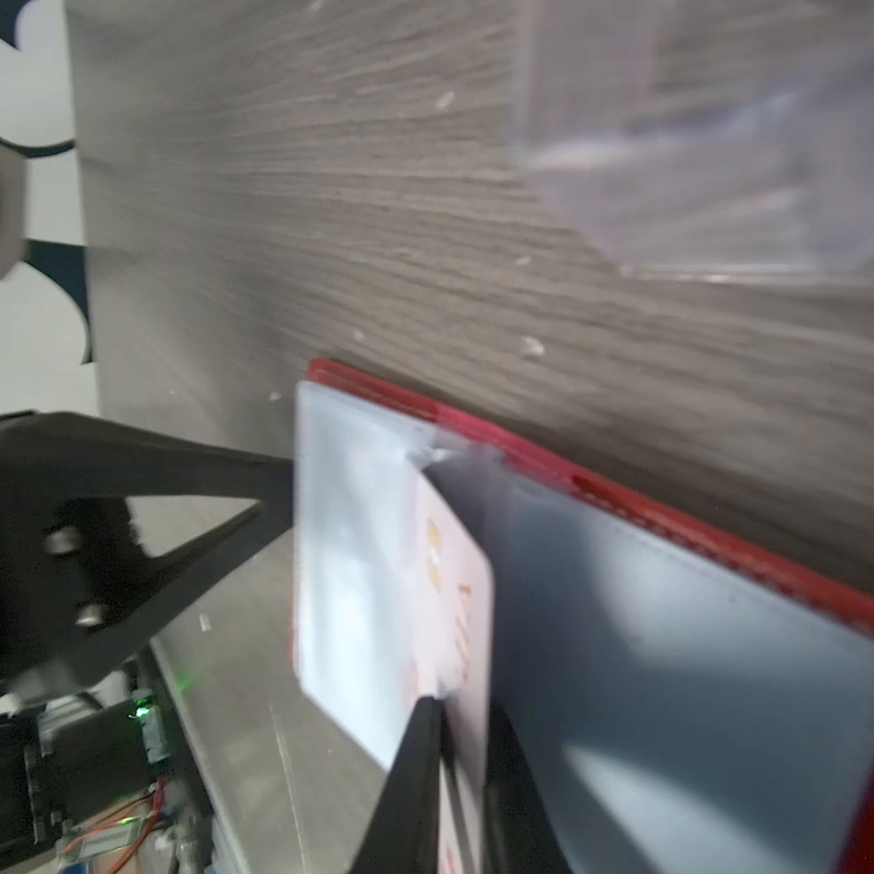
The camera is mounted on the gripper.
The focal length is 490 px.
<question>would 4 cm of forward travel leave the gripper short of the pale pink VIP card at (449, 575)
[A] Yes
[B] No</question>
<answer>B</answer>
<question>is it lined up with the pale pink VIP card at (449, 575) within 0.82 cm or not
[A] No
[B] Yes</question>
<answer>A</answer>
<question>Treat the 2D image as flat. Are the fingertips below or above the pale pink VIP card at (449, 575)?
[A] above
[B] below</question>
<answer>B</answer>
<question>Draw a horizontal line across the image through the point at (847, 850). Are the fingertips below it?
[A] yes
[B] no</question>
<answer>B</answer>
